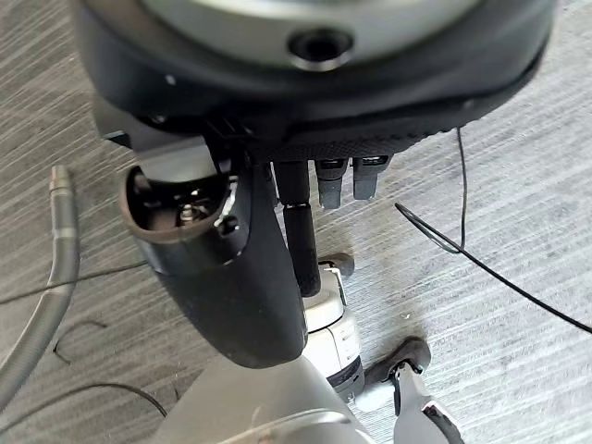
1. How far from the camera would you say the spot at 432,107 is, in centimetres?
5.4 cm
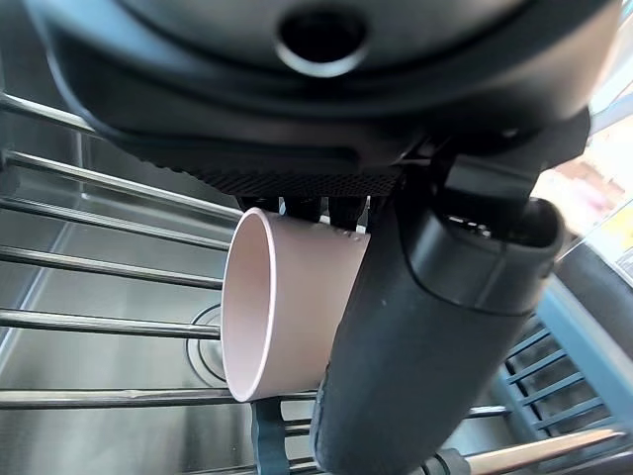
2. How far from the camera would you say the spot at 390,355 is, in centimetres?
6.6 cm
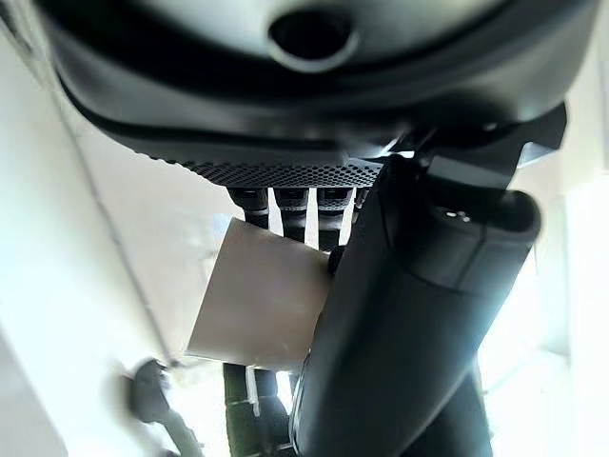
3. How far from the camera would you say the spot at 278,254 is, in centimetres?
12.2 cm
